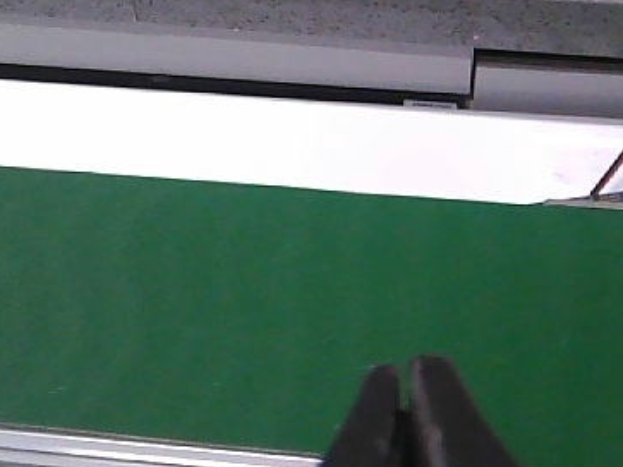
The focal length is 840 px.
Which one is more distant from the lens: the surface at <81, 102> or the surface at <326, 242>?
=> The surface at <81, 102>
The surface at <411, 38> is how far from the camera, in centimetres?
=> 53.8 centimeters
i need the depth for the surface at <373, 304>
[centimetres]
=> 35.9 centimeters
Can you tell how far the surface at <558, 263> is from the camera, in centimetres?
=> 36.9 centimeters
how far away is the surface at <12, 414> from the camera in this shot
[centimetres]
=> 32.9 centimeters
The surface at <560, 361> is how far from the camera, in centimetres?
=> 32.9 centimeters
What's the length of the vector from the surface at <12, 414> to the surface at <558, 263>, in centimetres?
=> 22.8 centimeters
